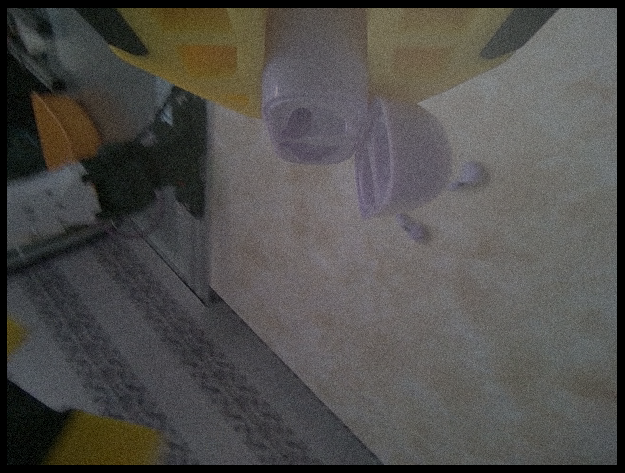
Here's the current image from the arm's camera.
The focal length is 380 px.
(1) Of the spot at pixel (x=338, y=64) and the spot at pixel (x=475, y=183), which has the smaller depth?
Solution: spot at pixel (x=338, y=64)
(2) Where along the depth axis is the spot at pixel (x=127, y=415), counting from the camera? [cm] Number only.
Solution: 56.4
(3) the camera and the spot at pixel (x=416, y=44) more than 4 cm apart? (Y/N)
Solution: Y
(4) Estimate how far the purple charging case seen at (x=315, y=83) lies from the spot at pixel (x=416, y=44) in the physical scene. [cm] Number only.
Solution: 1.7
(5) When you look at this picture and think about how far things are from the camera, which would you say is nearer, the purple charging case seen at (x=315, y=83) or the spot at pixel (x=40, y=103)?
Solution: purple charging case seen at (x=315, y=83)
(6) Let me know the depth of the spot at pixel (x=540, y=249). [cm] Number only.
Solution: 26.9
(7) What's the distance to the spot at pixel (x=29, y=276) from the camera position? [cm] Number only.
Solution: 70.7
